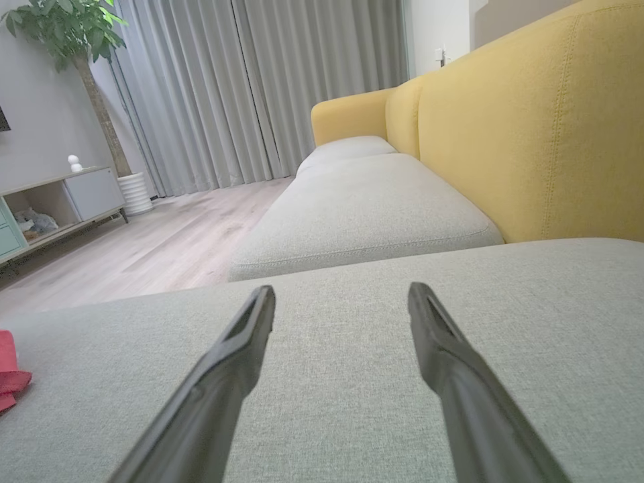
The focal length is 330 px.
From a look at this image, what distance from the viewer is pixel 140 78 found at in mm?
3523

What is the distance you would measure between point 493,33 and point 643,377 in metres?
1.53

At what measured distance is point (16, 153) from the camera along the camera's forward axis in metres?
2.42

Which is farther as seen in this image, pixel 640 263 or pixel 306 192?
pixel 306 192

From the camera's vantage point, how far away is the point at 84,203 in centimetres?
249.1

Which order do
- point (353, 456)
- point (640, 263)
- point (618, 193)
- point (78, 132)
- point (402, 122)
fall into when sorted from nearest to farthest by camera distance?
point (353, 456)
point (640, 263)
point (618, 193)
point (402, 122)
point (78, 132)

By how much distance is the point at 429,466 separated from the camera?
0.580ft

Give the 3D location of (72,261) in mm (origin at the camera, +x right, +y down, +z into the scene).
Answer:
(-1569, 131, 2122)

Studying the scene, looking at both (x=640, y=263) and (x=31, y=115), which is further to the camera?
(x=31, y=115)

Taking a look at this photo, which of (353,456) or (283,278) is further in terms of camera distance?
(283,278)

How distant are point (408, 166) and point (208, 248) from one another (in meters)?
1.21

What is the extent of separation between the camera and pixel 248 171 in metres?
3.75

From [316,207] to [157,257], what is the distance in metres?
1.42

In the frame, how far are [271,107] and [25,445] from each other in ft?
11.88

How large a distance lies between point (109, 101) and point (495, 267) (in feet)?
13.34

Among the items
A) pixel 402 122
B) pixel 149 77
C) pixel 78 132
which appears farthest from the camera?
pixel 149 77

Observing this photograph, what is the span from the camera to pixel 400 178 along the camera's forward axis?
0.98 meters

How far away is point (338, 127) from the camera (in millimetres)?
2740

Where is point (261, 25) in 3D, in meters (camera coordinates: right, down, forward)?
(-0.568, -2.032, 3.276)

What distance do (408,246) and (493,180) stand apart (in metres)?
0.25

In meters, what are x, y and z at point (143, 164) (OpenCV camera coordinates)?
(-1.956, -0.843, 3.775)

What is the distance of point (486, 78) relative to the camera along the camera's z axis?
27.75 inches

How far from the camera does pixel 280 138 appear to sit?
361.3 cm
